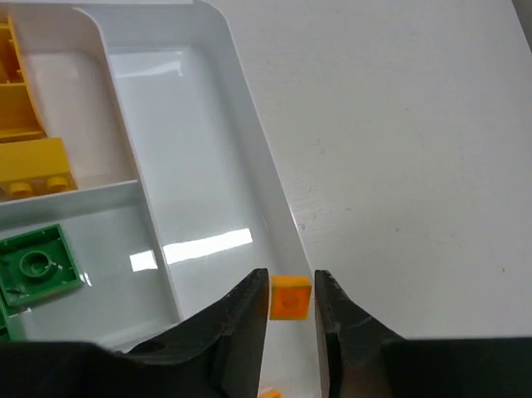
If someone said the small orange brick near 291,298 is to the right of the green brick near 37,265 in this photo, would they be wrong?
Answer:
no
Suppose a robot must pull the green brick near 37,265, not push it, so it ends up further off-centre in the image. Which side of the green brick near 37,265 should the gripper hold, right or left?
Answer:
left
